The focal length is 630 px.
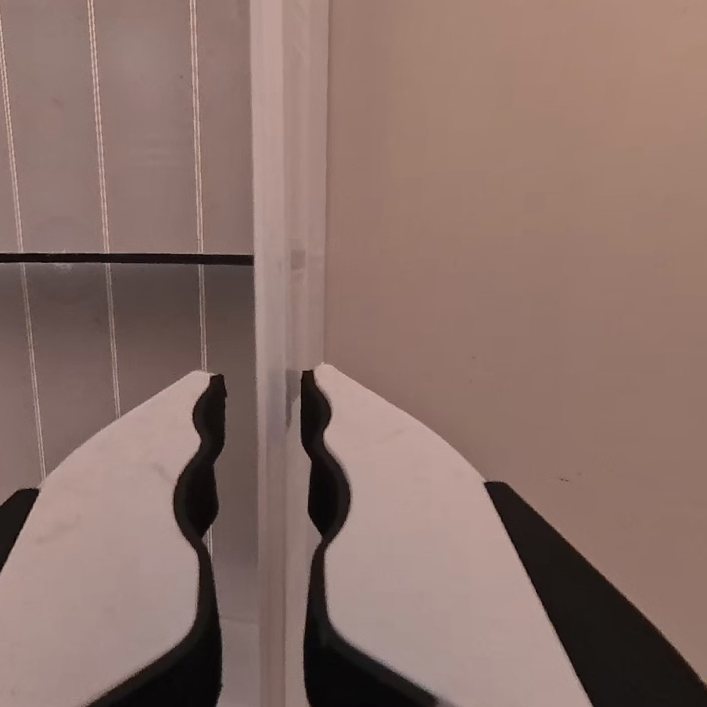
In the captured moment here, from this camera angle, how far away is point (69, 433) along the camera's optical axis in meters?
0.224

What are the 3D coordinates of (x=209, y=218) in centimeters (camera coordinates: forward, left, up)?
(20.5, 4.9, 4.3)

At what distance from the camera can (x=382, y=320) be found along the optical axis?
0.203m

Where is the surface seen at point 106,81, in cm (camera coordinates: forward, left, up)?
(20.4, 8.2, 8.7)

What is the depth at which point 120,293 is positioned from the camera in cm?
21.4

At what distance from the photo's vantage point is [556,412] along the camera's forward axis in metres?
0.199

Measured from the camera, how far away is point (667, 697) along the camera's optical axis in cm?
6.8

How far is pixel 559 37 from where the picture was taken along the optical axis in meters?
0.186

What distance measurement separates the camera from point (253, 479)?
0.217 meters

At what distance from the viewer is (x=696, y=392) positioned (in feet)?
0.634

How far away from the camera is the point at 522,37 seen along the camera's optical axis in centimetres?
18.7

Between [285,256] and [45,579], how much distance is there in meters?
0.075

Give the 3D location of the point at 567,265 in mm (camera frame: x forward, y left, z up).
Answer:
(194, -58, 23)
